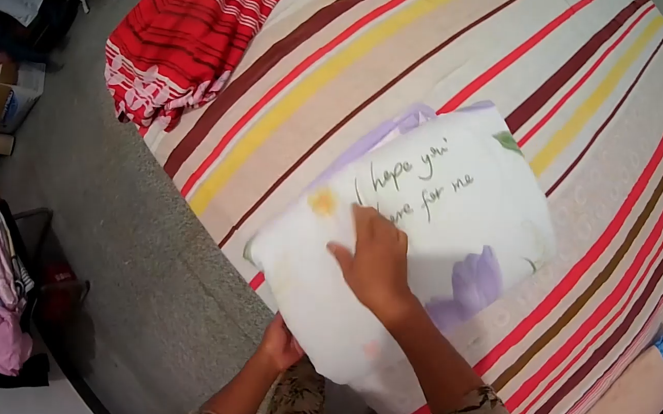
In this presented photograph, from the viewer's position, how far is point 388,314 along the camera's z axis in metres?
0.370

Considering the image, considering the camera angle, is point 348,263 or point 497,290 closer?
point 348,263

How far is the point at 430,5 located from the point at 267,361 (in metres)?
0.794

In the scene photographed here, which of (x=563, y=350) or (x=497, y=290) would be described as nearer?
(x=497, y=290)

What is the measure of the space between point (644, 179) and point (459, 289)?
2.195ft

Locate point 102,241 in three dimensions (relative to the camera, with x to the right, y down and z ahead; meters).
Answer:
(-1.102, 0.146, 1.214)

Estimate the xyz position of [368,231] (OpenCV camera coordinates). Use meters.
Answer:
(0.050, 0.033, 0.431)

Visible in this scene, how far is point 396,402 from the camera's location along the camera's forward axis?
2.036ft

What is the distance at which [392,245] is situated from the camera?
422mm

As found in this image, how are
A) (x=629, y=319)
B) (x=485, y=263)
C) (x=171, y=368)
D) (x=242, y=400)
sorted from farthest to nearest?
(x=171, y=368), (x=629, y=319), (x=485, y=263), (x=242, y=400)

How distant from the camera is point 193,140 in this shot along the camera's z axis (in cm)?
65.0

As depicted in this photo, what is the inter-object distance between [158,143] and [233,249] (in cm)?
31.9

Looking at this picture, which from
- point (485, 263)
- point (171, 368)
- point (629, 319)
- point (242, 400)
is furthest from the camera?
point (171, 368)

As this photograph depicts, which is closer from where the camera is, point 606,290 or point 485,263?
point 485,263

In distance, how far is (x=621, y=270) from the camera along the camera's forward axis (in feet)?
1.799

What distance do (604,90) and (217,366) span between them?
1640mm

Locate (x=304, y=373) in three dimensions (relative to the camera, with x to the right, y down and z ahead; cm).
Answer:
(-7.7, 42.0, 72.3)

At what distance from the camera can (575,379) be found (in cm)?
56.3

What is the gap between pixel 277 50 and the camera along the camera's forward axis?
2.034 feet

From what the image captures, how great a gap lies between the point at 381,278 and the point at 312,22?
55.6 centimetres

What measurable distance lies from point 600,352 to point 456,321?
1.780 ft

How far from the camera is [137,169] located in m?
1.181

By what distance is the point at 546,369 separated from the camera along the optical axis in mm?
578
